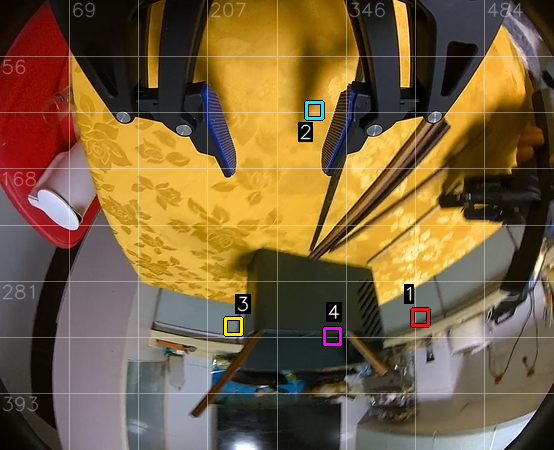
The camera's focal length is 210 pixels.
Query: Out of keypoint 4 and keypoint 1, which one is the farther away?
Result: Keypoint 1.
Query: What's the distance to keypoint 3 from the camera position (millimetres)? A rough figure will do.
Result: Roughly 862 mm.
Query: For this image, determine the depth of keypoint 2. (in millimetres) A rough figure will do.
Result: Roughly 142 mm.
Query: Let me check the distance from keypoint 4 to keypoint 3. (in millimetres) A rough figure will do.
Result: Roughly 703 mm.
